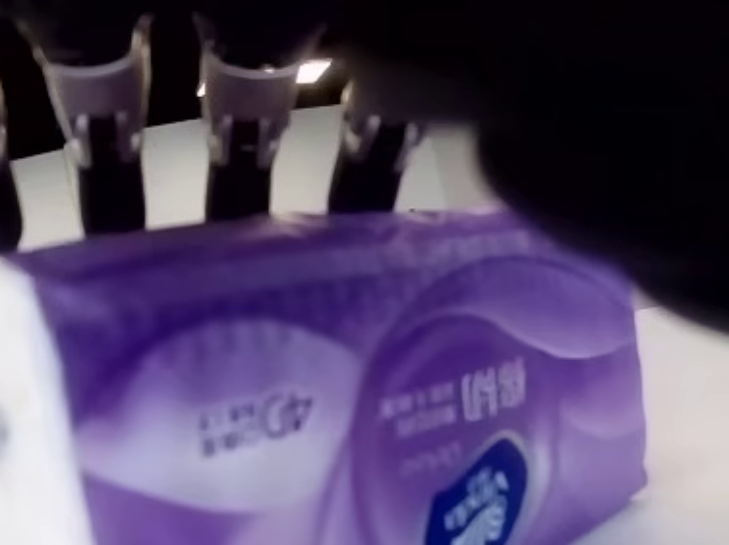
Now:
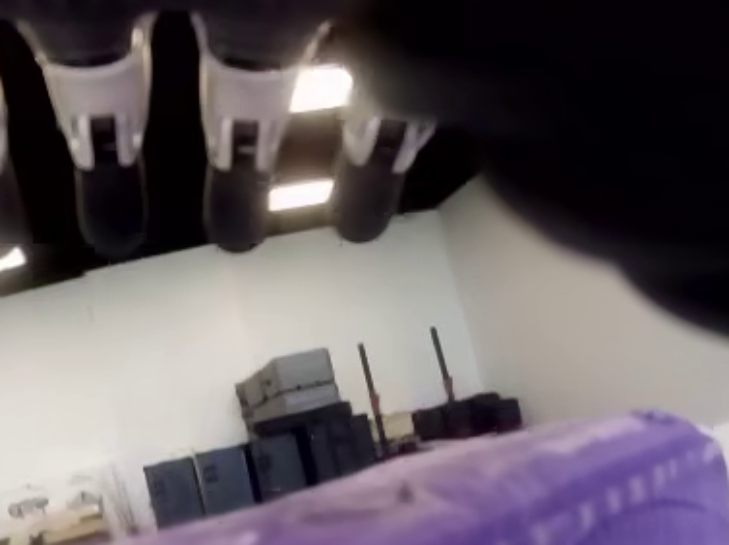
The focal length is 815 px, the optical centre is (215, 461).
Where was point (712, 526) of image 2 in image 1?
[609, 302]
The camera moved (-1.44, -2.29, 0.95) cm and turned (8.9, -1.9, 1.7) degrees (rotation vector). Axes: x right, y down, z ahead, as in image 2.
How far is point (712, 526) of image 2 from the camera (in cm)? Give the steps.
In image 1: (609, 302)
Lens distortion: too large to triangulate
Depth: about 12.6 cm
